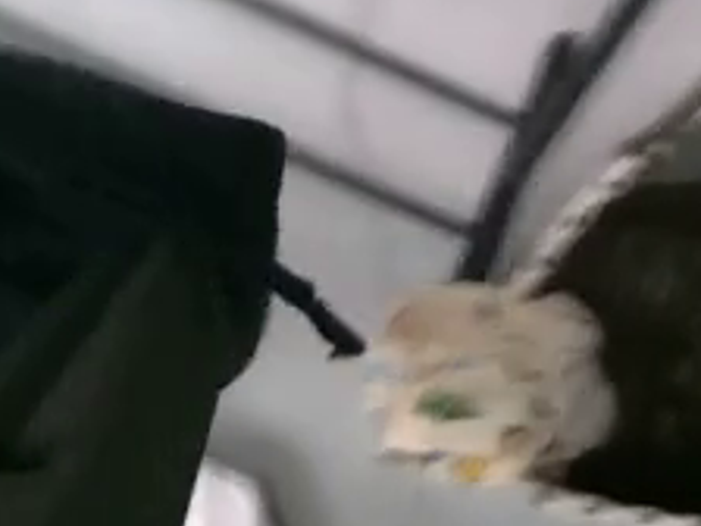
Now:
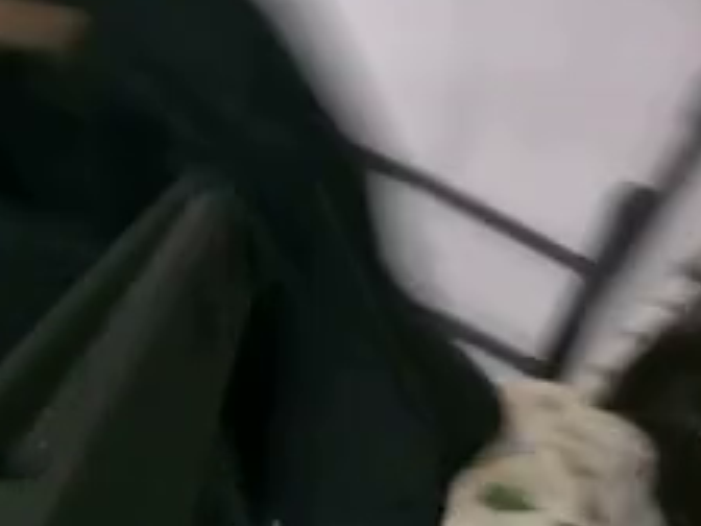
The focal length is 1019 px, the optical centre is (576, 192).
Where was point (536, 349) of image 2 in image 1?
[473, 212]
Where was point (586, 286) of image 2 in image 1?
[523, 140]
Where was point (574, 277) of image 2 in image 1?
[510, 133]
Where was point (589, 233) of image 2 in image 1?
[527, 87]
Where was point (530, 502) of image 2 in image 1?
[473, 408]
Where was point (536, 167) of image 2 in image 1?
[462, 19]
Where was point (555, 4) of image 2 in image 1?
out of view
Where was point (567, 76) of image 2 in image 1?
out of view
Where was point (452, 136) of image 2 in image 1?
out of view
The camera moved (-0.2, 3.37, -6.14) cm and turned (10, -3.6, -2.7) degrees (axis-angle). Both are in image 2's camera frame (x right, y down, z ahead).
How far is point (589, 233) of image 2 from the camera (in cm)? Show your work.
In image 1: (527, 87)
Lens distortion: small
With the camera's turn undone = (527, 87) rotated by (-10, 3.6, 2.7) degrees = (592, 265)
Shift in y = 265 - 233 = 32 px
Pixels from centre = 265 - 192 = 73 px
Depth = (focal length · move down - pixels from centre · move ahead) / shift = (1019 · 3.37 - 73 · (-6.14)) / 32 = (3434.03 - (-448.22)) / 32 = 3882.25 / 32 = 121.3 cm
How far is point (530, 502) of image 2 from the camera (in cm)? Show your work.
In image 1: (473, 408)
Lens distortion: small
With the camera's turn undone = (473, 408) rotated by (-10, 3.6, 2.7) degrees = (519, 598)
Shift in y = 598 - 502 = 96 px
Pixels from centre = 598 - 192 = 406 px
Depth = (focal length · move down - pixels from centre · move ahead) / shift = (1019 · 3.37 - 406 · (-6.14)) / 96 = (3434.03 - (-2492.84)) / 96 = 5926.87 / 96 = 61.7 cm
